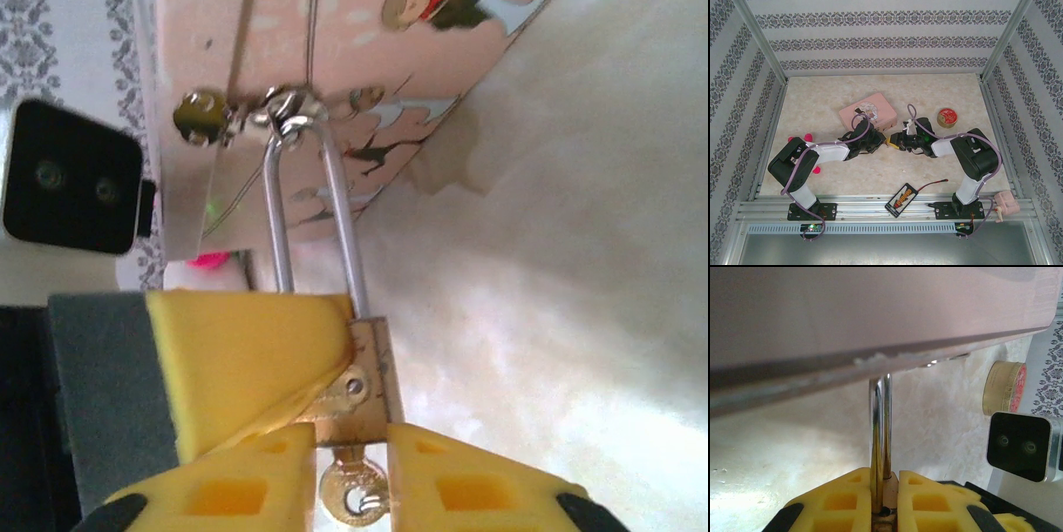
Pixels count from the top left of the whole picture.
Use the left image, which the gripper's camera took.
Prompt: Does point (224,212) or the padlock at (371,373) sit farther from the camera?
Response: Point (224,212).

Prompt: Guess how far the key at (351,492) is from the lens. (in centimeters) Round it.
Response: About 9 cm.

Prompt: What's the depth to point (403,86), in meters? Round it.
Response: About 0.12 m.

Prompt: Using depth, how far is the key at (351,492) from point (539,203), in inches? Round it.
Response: About 3 in.

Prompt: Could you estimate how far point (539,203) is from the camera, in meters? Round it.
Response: About 0.12 m.

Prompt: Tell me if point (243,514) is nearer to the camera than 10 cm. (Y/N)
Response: Y.

